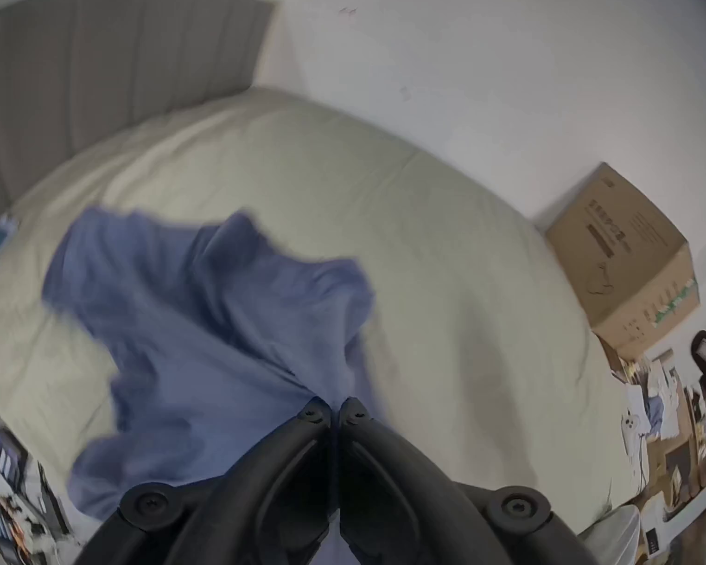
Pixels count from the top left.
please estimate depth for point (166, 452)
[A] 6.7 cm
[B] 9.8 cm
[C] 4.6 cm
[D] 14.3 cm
[D] 14.3 cm

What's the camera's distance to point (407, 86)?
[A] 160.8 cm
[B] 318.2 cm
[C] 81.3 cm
[C] 81.3 cm

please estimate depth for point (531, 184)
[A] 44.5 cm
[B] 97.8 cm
[B] 97.8 cm

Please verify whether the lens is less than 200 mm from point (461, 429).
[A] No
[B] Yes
[A] No

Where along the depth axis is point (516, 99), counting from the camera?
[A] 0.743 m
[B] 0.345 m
[A] 0.743 m

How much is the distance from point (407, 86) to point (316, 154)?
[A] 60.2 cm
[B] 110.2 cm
[A] 60.2 cm

